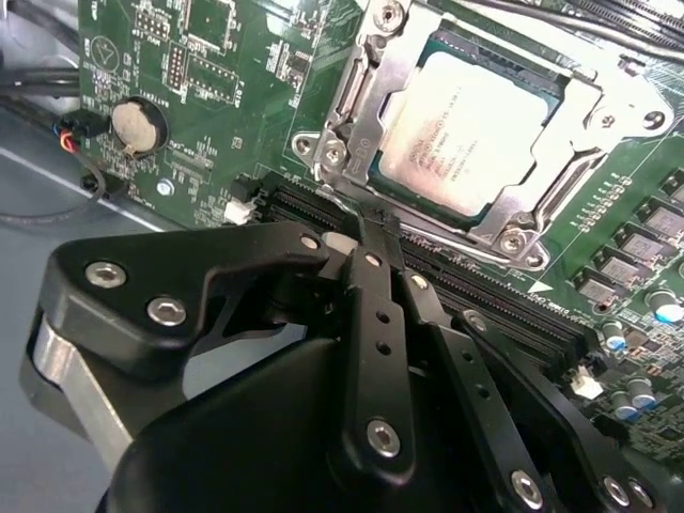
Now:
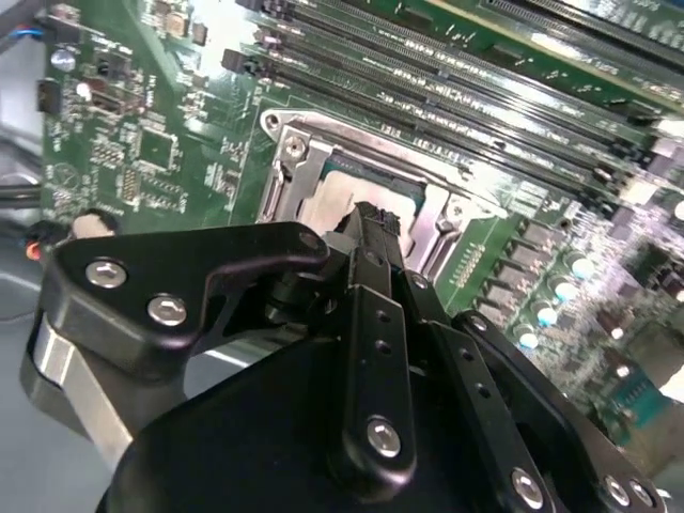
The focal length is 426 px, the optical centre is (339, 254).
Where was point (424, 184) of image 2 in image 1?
[566, 79]
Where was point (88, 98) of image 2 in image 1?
out of view
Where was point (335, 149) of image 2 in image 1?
[444, 19]
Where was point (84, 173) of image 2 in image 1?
[126, 51]
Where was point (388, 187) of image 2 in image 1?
[511, 81]
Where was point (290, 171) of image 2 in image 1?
[377, 53]
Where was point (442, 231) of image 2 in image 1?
[578, 151]
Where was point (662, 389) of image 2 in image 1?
out of view
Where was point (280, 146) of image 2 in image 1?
[368, 15]
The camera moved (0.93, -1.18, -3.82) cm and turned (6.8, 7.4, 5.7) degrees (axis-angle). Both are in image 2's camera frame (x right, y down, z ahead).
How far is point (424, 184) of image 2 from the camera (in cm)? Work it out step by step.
In image 1: (566, 79)
Lens distortion: small
Without the rotation = (566, 79) rotated by (-6.8, -7.4, -5.7) degrees = (478, 126)
Shift in y = 126 − 184 = -58 px
Pixels from centre = 126 − 254 = -128 px
Depth = (focal length × move down − pixels from centre × move ahead) ÷ shift = (426 × (-1.18) − (-128) × (-3.82)) ÷ (-58) = (-502.68 − 488.96) ÷ (-58) = -991.64 ÷ (-58) = 17.1 cm
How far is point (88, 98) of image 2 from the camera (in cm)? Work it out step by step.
In image 1: out of view, so can't triangulate
Depth by eye ≈ 16.1 cm
